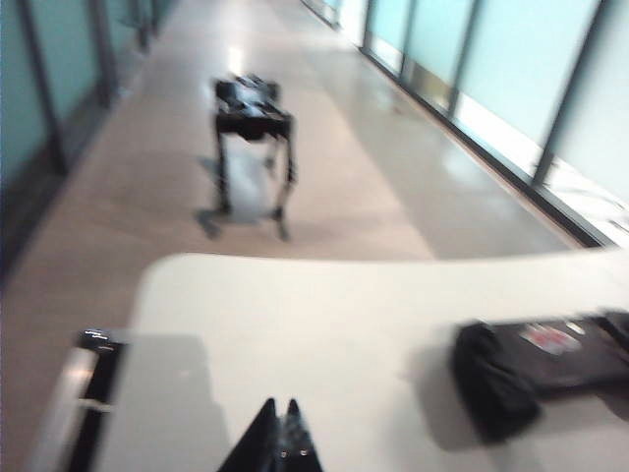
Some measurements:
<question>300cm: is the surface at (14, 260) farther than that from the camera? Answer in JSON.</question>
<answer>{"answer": false}</answer>
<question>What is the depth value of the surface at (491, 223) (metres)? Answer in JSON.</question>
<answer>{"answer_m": 2.078}</answer>
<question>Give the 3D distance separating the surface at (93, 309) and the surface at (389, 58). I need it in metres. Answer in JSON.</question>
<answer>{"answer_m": 3.760}</answer>
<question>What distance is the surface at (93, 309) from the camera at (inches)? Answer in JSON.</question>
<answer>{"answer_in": 55.8}</answer>
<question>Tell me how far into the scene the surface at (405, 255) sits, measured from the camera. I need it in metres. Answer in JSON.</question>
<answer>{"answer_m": 1.809}</answer>
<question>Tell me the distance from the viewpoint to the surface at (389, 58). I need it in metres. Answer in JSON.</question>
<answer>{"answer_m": 4.325}</answer>
